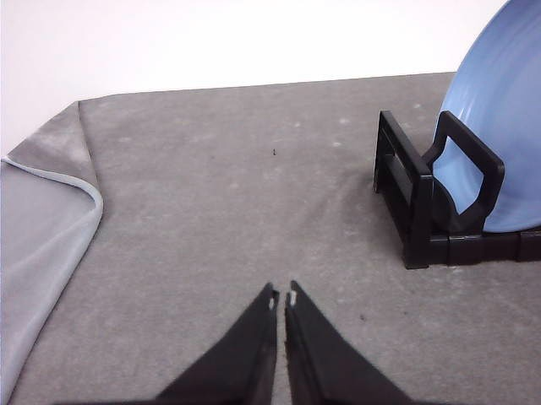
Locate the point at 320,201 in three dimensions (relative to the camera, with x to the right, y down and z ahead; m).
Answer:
(0.038, -0.001, 0.370)

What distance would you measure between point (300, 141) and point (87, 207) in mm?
254

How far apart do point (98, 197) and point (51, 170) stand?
0.400ft

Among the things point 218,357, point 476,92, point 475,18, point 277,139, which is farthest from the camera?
point 475,18

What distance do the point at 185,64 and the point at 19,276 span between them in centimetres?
48.5

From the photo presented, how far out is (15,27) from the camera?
2.131 ft

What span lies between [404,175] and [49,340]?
28.4cm

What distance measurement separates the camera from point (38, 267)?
314 mm

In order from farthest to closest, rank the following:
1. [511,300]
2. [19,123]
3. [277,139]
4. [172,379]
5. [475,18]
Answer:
[19,123] > [475,18] > [277,139] > [511,300] > [172,379]

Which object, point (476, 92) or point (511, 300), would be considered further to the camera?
point (476, 92)

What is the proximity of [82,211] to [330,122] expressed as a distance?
1.073 feet

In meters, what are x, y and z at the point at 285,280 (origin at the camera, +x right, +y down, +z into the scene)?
(0.003, 0.059, 0.285)

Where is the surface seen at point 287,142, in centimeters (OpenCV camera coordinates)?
(0.8, -7.6, 48.8)

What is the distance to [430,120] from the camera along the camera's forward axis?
1.676 feet

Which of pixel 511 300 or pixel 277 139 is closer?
pixel 511 300

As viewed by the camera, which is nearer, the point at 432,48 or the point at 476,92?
the point at 476,92

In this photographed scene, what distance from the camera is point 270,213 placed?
35.8 cm

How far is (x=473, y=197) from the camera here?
319 mm

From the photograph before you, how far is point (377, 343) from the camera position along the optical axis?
0.771ft

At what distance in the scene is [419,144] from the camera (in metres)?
0.46

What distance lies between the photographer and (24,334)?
0.26m

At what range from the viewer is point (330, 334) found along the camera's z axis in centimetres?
9.1

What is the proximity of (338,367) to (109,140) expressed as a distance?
53.9cm
